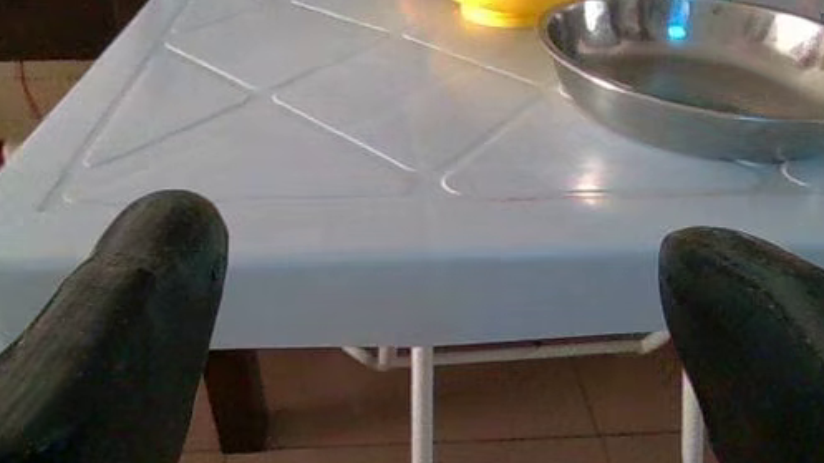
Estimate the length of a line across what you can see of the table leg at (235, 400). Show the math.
Physical size ≈ 7.0 cm
Edge pixels: (212, 405), (262, 396)
Apparent size = sqrt((262 - 212)^2 + (405 - 396)^2) = 51 px
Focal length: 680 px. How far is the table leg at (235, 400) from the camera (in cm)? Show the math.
Distance = focal length * physical size / apparent size = 680 * 7.0 / 51 = 93.3 cm
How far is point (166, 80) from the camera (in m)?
0.345
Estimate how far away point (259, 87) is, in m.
0.339
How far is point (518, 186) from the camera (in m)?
0.259
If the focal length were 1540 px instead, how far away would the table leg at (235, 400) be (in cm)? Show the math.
Distance = focal length * physical size / apparent size = 1540 * 7.0 / 51 = 211.4 cm
